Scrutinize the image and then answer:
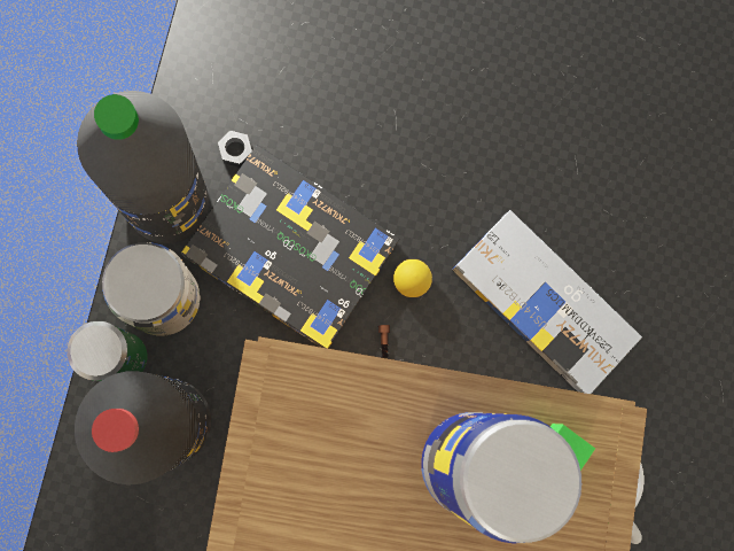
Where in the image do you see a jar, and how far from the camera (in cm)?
(150,288), 85.4 cm

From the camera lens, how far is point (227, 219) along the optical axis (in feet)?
3.20

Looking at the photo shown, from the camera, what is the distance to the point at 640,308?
1.03m

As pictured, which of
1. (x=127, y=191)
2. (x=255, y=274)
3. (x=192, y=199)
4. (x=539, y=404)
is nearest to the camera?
(x=539, y=404)

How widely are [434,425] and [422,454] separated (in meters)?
0.02

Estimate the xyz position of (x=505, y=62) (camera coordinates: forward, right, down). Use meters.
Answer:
(1.056, 0.153, -0.235)

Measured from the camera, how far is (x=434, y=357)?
1.00 m

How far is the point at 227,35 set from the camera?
3.390 ft

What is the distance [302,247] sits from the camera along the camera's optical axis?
3.212ft

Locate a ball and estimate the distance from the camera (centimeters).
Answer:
[413,278], 97.5 centimeters

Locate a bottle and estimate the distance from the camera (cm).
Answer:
(145, 164), 74.5 cm

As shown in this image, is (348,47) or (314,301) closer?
(314,301)

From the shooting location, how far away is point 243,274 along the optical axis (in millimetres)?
970

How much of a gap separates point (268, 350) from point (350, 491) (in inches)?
4.50

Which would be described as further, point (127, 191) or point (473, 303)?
point (473, 303)

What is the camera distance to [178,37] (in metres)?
1.03

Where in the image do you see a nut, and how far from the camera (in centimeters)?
(231, 139), 100.6 centimeters

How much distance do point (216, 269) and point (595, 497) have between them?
1.504 feet

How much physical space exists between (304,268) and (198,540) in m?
0.29

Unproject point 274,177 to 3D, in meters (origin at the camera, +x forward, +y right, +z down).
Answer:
(0.986, -0.096, -0.102)

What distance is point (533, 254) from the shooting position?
1008mm
